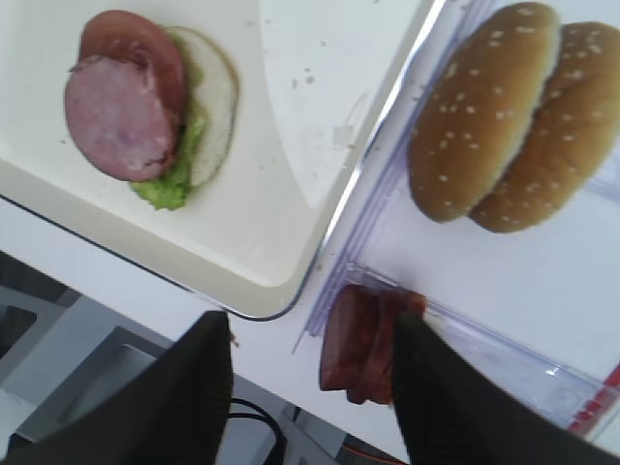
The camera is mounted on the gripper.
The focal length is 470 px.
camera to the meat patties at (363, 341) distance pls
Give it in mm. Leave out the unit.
235
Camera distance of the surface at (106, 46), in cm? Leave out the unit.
24.1
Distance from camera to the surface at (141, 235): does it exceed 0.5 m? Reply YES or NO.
NO
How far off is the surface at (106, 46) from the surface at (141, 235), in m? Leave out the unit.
0.116
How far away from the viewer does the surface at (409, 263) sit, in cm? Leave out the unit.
27.4
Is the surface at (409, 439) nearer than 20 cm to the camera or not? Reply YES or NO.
YES
